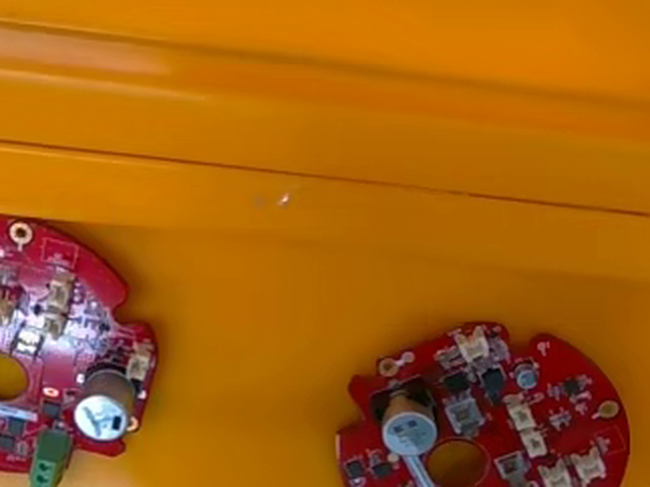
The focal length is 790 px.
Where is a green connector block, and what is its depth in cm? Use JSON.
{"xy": [51, 457], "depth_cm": 24.5}
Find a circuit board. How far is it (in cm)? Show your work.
Position in the image: (540, 431)
Edges: (339, 460), (627, 429)
Size in pixels = √((627 - 339)² + (460 - 429)²) = 290 px
Real size ≈ 9.1 cm
Depth = focal length × real size / size in pixels = 790 × 9.1 / 290 = 24.8 cm
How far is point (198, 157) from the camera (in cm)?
16.5
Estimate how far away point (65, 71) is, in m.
0.163
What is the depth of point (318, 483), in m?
0.268
